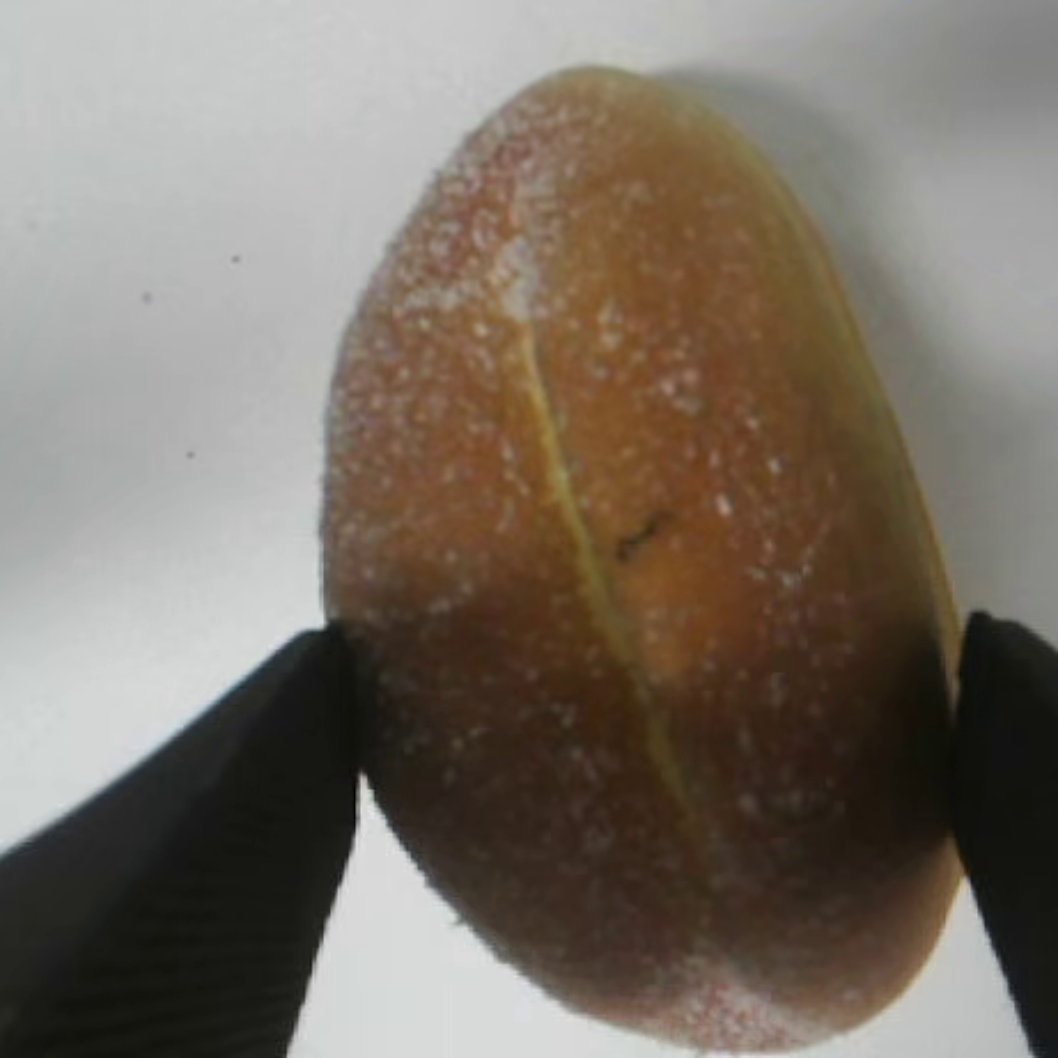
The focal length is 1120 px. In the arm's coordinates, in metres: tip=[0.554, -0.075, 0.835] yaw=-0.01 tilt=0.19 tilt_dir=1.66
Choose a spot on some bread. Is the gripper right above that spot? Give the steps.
Bread: at (616, 551)
Going straight down, the gripper lands at: (656, 701)
Offset right in the image ~ -0.003 m
Offset up in the image ~ 0.021 m
Image right, in the arm's axes = (cos(yaw), sin(yaw)) = (cos(-0.01), sin(-0.01)) = (1.000, -0.010)
Image up, in the arm's axes = (-sin(yaw), cos(yaw)) = (0.010, 1.000)
Move = offset right * image right + offset up * image up = -0.003 * (1.000, -0.010) + 0.021 * (0.010, 1.000) = (-0.003, 0.021) m
Goal = tip + move = (0.554, -0.075) + (-0.003, 0.021) = (0.551, -0.054) m
Length of the move = sqrt((-0.003)**2 + 0.021**2) = 0.021 m
Lined up (within 0.02 m)? 0.021 >= 0.02, so no
